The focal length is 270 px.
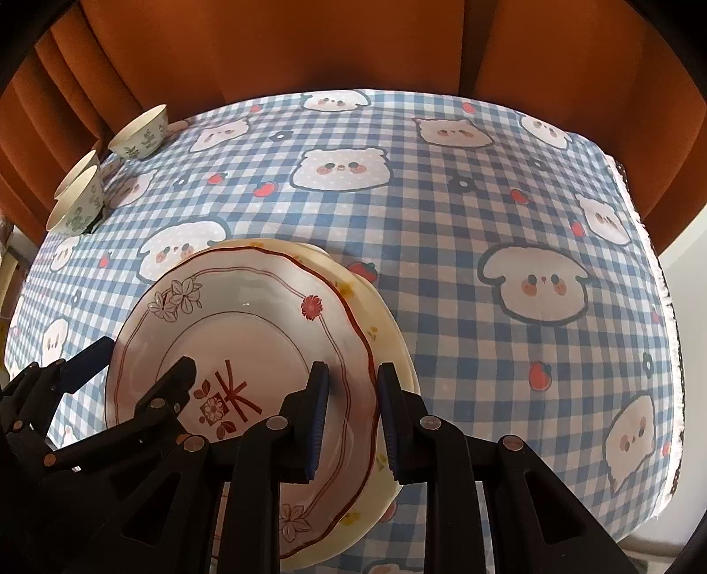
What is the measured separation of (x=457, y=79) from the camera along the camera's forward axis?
0.957ft

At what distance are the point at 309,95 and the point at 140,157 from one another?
1.015 ft

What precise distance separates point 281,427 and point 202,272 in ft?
0.393

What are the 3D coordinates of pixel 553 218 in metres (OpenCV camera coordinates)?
(0.216, -0.090, 0.220)

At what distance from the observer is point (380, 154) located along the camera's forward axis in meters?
0.266

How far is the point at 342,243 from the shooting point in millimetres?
216

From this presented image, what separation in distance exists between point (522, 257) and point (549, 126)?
31.3 centimetres

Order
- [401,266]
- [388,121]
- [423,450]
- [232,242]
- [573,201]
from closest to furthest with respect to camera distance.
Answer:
[423,450] → [232,242] → [401,266] → [573,201] → [388,121]

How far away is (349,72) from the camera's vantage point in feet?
1.026

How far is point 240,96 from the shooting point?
35.6cm

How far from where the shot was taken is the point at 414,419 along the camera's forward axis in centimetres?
8.1

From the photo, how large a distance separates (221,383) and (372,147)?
0.278 metres

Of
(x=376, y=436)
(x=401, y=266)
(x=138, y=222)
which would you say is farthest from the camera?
(x=138, y=222)

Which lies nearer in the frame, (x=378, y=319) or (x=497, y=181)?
(x=378, y=319)

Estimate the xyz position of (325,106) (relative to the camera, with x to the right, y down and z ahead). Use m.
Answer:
(-0.038, -0.295, 0.331)

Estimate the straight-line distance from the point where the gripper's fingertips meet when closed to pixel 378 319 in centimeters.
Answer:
3.1

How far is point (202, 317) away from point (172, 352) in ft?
0.108

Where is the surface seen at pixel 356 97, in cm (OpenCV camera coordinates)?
(0.8, -31.3, 32.9)

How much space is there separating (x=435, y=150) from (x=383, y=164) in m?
0.070

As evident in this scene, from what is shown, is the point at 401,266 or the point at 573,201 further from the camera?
the point at 573,201

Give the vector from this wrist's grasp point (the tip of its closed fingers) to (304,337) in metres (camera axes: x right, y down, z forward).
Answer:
(-0.025, -0.018, 0.009)

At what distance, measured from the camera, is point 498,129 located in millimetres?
293

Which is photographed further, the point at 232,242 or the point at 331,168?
the point at 331,168

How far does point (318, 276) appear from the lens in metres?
0.138

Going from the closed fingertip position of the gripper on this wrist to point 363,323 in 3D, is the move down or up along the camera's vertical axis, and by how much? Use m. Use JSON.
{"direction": "up", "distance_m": 0.027}

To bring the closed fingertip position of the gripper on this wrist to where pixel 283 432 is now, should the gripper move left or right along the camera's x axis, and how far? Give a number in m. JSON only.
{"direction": "left", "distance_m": 0.021}

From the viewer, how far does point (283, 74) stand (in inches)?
12.60
